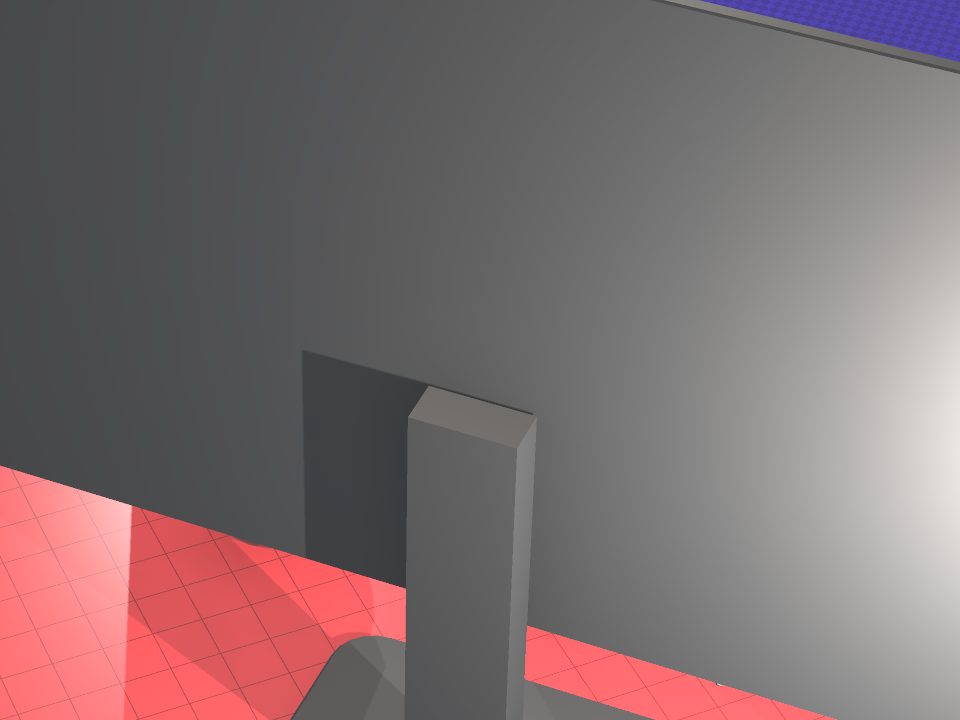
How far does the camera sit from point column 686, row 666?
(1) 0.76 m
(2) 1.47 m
2
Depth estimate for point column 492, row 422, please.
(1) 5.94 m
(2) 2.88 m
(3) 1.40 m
3
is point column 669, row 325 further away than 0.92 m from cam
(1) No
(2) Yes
2
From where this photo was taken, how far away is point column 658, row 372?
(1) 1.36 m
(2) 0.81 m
1
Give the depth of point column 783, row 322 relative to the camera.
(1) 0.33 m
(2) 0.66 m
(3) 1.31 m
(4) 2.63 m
3
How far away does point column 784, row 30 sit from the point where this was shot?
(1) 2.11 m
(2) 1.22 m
2
